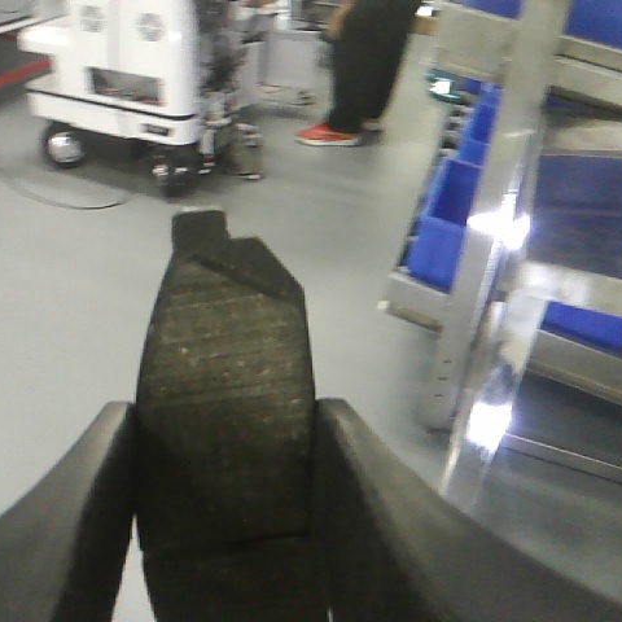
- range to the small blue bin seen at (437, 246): 129.6 cm
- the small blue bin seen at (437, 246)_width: 8.4 cm
